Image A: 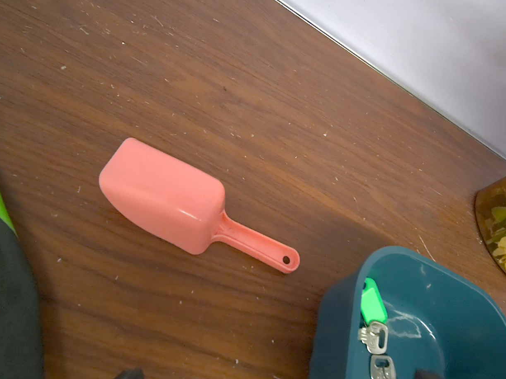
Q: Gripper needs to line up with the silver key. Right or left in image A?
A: right
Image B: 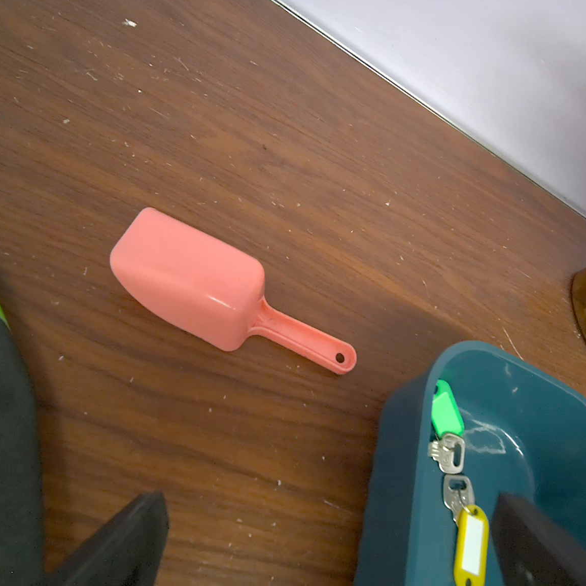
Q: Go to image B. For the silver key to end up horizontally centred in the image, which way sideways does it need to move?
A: left
